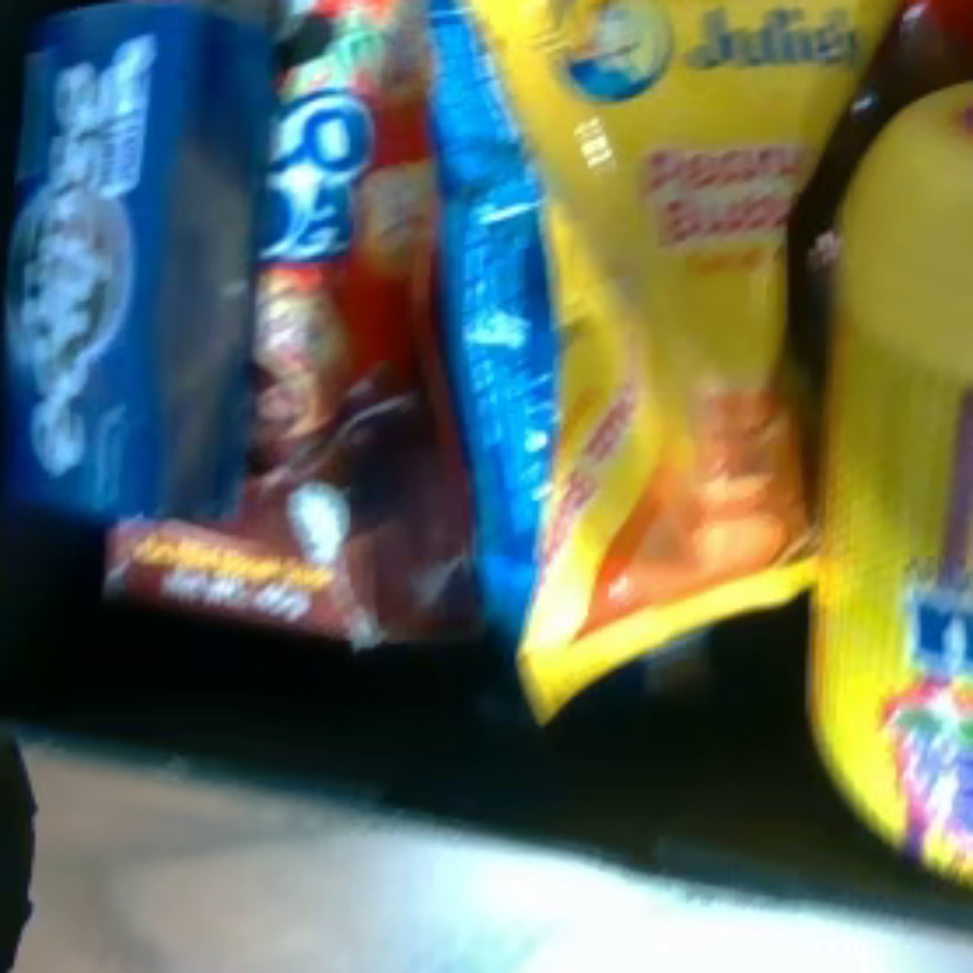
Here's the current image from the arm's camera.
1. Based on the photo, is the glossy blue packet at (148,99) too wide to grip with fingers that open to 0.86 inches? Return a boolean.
true
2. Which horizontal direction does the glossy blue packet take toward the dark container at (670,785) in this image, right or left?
right
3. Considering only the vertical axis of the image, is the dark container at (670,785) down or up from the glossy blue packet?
down
